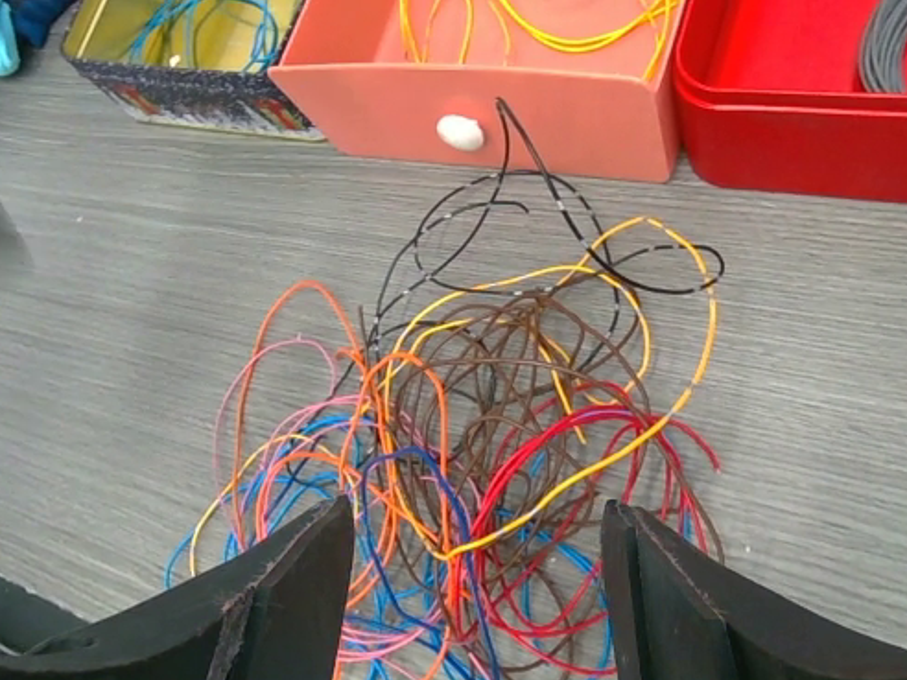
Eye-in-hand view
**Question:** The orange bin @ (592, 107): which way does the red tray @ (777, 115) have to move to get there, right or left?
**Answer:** left

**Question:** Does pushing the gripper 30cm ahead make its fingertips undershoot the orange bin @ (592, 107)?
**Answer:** No.

